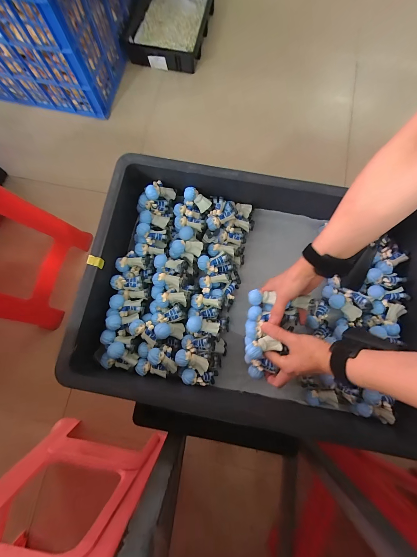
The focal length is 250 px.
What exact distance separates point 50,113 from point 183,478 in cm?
143.4

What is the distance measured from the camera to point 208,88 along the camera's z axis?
102.3 centimetres

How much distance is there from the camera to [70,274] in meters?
0.903

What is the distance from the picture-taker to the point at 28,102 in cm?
103.4

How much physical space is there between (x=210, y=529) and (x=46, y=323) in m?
0.777

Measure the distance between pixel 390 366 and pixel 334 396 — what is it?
195 mm

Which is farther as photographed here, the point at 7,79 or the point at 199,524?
the point at 7,79

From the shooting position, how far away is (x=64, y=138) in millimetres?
1010

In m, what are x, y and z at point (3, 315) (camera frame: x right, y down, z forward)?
(-0.526, 0.096, 0.643)

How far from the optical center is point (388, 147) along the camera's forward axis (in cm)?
28.8

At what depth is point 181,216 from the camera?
48.9cm

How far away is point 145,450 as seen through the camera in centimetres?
66.7

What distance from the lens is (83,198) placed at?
0.922m

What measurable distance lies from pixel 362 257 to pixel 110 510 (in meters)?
0.646

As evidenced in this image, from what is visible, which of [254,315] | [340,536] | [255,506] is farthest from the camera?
[255,506]

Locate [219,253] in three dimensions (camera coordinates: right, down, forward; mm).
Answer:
(21, -48, 480)

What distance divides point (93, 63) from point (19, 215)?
27.31 inches

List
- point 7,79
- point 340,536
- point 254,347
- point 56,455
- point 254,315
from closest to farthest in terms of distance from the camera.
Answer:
point 254,347
point 254,315
point 56,455
point 340,536
point 7,79

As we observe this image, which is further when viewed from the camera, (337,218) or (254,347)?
(254,347)

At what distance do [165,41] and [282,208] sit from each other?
1076 millimetres

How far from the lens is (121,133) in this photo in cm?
108.1

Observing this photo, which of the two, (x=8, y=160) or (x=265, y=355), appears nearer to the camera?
(x=265, y=355)

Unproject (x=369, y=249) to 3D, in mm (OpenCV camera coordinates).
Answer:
(236, -43, 367)
